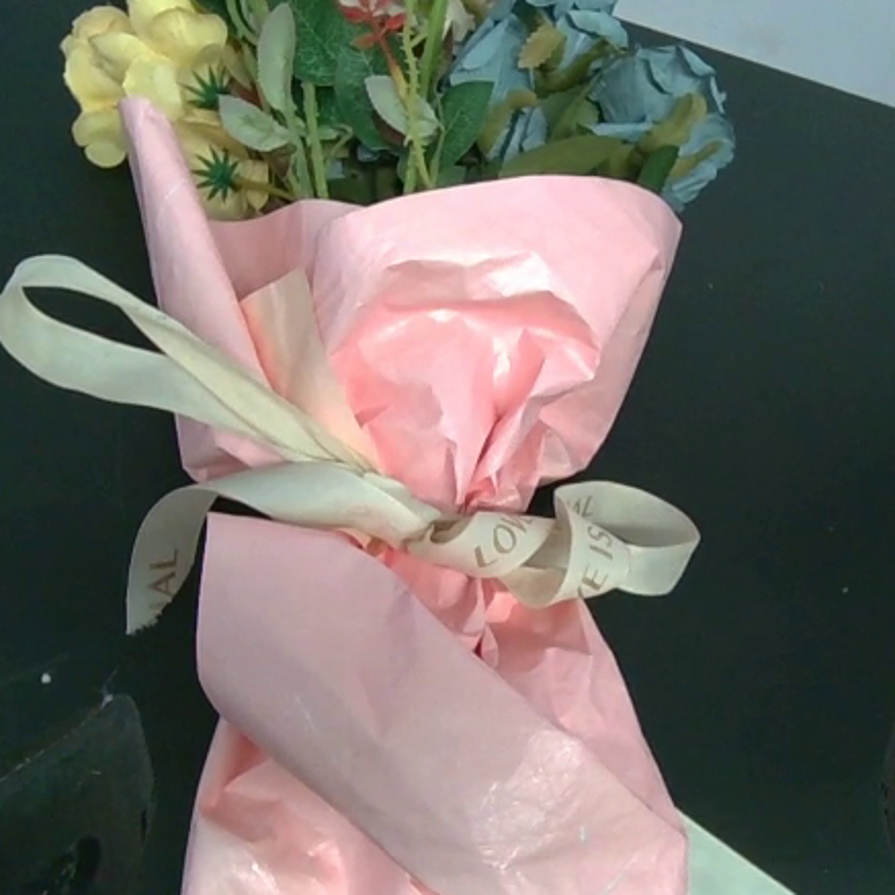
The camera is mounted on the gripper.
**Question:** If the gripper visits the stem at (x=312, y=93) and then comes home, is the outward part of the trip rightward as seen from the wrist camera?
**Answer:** No.

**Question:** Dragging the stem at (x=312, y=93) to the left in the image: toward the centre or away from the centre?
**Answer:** Away from the centre.

